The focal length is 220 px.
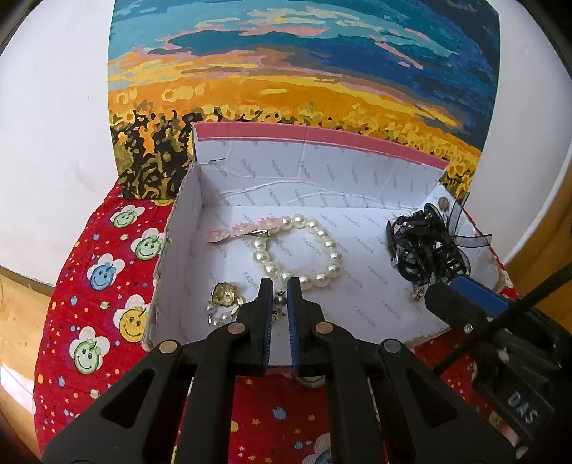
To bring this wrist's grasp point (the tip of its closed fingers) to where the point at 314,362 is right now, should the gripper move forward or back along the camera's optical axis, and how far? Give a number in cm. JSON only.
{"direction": "back", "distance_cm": 6.5}

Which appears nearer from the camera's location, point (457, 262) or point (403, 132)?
point (457, 262)

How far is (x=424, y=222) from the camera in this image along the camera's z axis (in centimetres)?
17.4

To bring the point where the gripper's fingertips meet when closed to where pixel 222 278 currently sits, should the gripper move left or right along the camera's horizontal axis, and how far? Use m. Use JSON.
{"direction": "left", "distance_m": 0.044}

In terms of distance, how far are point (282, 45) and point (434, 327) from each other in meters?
0.28

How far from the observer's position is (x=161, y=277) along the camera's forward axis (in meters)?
0.11

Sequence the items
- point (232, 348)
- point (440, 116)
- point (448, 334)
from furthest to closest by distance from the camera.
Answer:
point (440, 116) → point (448, 334) → point (232, 348)

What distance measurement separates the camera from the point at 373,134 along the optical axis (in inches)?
8.14

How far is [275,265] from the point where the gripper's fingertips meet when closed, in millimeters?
37

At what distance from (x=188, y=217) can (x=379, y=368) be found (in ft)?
0.54

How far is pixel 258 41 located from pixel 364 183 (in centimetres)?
18.3

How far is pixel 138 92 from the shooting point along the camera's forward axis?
15.2 cm

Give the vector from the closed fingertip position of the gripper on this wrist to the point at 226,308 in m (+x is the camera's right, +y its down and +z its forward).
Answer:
(-0.037, 0.021, 0.015)

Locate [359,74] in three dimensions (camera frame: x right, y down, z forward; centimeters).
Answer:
(7.7, -15.0, 16.5)

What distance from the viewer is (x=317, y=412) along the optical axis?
10.0 cm

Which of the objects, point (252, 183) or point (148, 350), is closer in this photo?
point (148, 350)

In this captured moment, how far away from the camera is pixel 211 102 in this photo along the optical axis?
0.17 meters

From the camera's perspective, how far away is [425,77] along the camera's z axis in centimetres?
16.2

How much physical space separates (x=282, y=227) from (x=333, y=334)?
13.5cm

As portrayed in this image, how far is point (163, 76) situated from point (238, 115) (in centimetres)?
8.8

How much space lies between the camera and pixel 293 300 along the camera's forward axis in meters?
0.10

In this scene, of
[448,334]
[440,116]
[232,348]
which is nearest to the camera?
[232,348]

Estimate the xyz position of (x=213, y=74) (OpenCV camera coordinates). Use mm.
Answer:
(-59, -139, 157)

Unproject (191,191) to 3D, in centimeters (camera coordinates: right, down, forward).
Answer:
(-7.5, -3.1, 17.5)

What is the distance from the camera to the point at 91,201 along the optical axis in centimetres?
27.6

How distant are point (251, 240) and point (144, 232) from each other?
0.11m

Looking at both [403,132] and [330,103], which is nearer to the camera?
[330,103]
